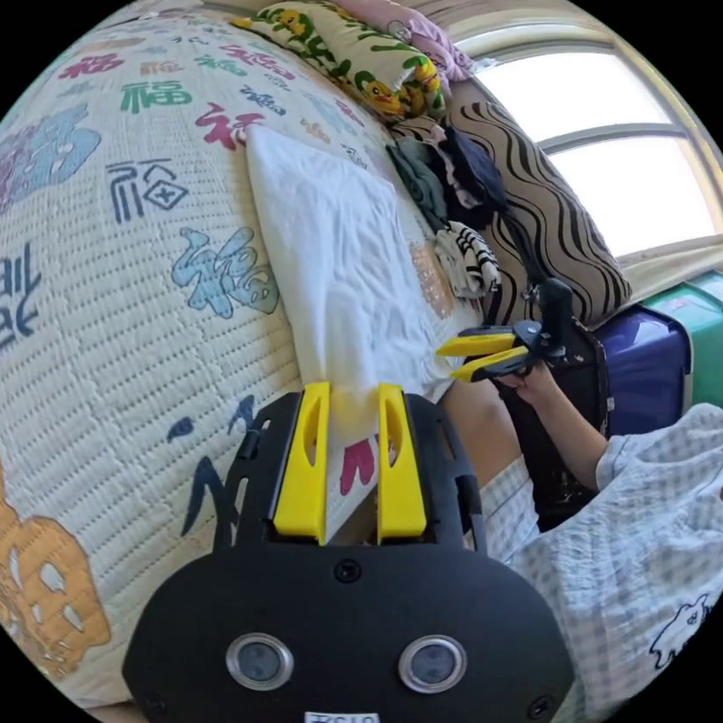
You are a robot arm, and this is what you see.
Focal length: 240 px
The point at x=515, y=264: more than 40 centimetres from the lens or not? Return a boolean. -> True
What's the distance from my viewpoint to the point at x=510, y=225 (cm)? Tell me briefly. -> Roughly 71.7 centimetres.
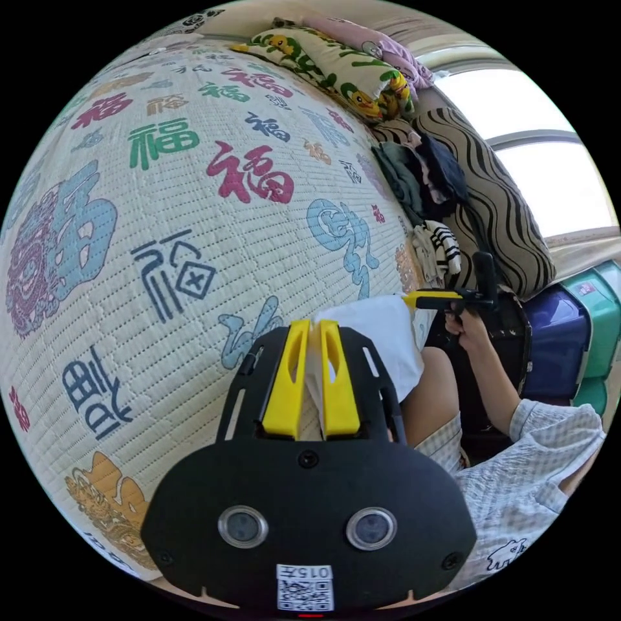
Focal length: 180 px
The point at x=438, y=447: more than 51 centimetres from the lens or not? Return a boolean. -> False
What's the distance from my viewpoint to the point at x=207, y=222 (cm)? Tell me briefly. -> Roughly 13.5 centimetres.
